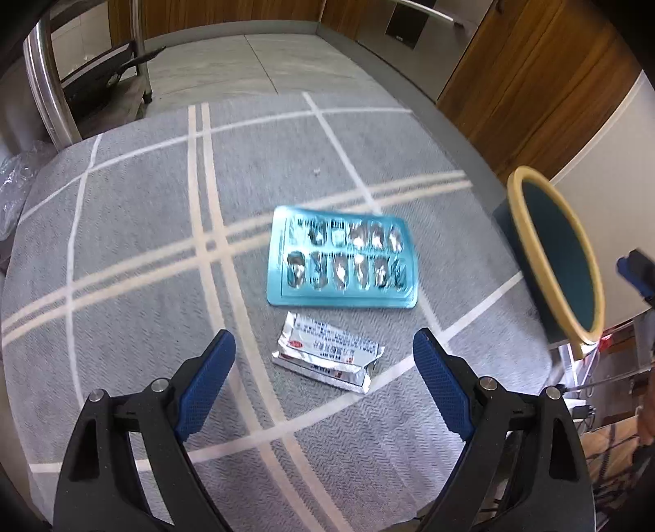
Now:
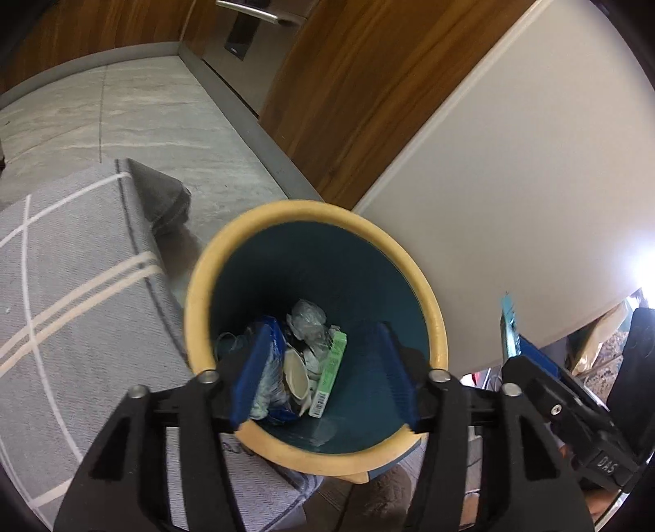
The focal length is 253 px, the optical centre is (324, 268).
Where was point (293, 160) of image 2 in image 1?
[473, 145]
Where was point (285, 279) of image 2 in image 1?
hidden
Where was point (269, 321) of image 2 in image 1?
hidden
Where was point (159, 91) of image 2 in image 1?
[319, 63]
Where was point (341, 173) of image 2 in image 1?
[516, 163]
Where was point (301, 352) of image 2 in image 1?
hidden
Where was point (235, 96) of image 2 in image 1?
[405, 80]
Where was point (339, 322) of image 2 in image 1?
hidden
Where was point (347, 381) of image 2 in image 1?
hidden
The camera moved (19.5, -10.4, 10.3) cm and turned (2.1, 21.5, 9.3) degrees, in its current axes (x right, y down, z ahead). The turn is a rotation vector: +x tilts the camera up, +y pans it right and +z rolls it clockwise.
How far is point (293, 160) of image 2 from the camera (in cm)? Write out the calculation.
Same point in image 1: (473, 145)
Lens distortion: too large to triangulate
Estimated depth ≈ 55.7 cm
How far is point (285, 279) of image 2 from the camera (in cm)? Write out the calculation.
Same point in image 1: hidden, so can't triangulate
Estimated depth ≈ 32.8 cm
